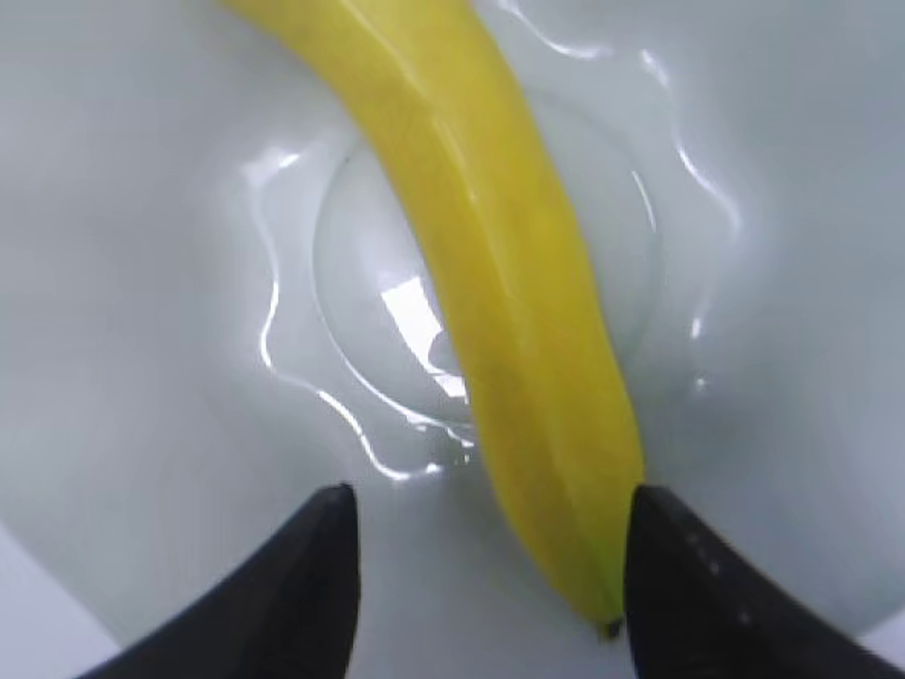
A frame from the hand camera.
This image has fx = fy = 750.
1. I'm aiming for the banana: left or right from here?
Left.
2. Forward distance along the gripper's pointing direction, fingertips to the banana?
61 mm.
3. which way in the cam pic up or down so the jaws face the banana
Up.
